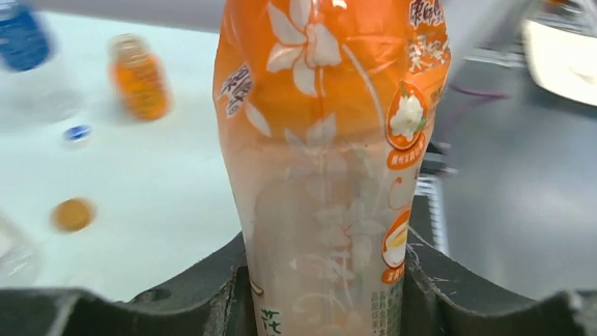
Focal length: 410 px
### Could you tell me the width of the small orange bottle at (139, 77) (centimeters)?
My estimate is 6 cm.

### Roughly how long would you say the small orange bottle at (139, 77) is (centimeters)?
Roughly 12 cm.

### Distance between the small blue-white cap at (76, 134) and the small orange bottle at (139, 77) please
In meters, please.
Just about 0.12 m.

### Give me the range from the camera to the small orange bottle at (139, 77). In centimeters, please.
Roughly 52 cm.

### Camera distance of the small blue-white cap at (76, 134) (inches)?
21 in from the camera.

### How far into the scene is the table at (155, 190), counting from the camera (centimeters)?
Depth: 52 cm.

